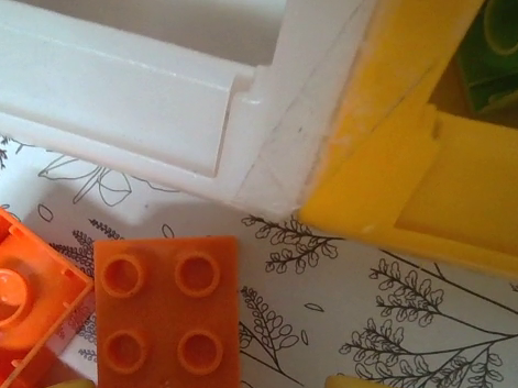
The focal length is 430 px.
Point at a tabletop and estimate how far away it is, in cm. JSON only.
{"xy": [378, 302], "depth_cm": 10.7}
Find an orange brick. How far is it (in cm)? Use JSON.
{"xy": [167, 346], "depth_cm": 9.2}
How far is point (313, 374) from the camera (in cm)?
10.9
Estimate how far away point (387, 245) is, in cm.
7.8
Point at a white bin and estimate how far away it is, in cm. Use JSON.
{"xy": [72, 70], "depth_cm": 7.5}
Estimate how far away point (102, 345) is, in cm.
9.3
